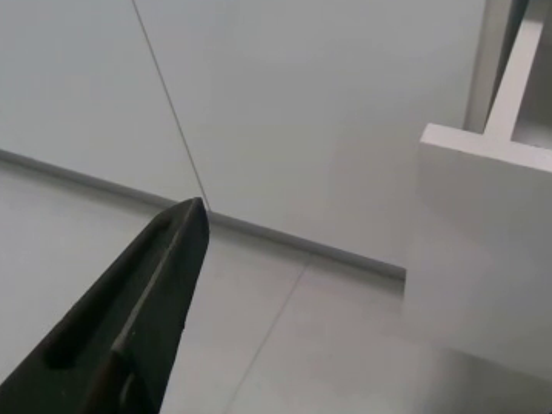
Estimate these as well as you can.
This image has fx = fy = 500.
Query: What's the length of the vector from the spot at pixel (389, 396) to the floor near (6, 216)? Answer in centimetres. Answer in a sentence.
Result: The distance of the spot at pixel (389, 396) from the floor near (6, 216) is about 77.4 cm.
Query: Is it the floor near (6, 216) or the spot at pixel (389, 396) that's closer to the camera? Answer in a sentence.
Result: Comparing the floor near (6, 216) and the spot at pixel (389, 396), the smaller distance from the camera belongs to the spot at pixel (389, 396).
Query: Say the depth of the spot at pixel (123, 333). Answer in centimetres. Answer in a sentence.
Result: From the viewpoint of this photo, the spot at pixel (123, 333) is 8.9 cm away.
